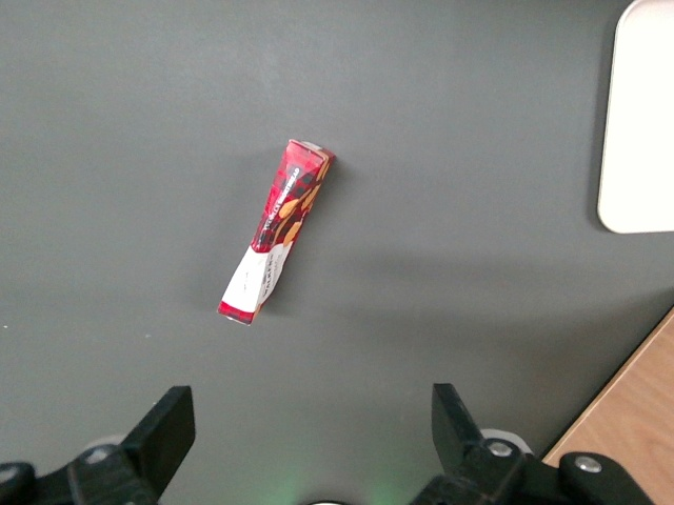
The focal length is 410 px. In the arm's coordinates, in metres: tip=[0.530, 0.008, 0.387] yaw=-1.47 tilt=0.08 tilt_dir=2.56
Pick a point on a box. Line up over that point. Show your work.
Box: at (276, 235)
Going straight down, the gripper lands at: (343, 231)
Offset right in the picture ≈ -0.069 m
Offset up in the picture ≈ 0.012 m
Picture right, in the arm's axes = (cos(yaw), sin(yaw)) = (cos(-1.47), sin(-1.47)) = (0.101, -0.995)
Picture up, in the arm's axes = (-sin(yaw), cos(yaw)) = (0.995, 0.101)
Move = offset right * picture right + offset up * picture up = -0.069 * (0.101, -0.995) + 0.012 * (0.995, 0.101) = (0.005, 0.070) m
Target = tip + move = (0.530, 0.008) + (0.005, 0.070) = (0.535, 0.078) m
Distance to move = sqrt(0.005^2 + 0.070^2) = 0.070 m
Already lined up (within 0.02 m)? 0.070 >= 0.02, so no
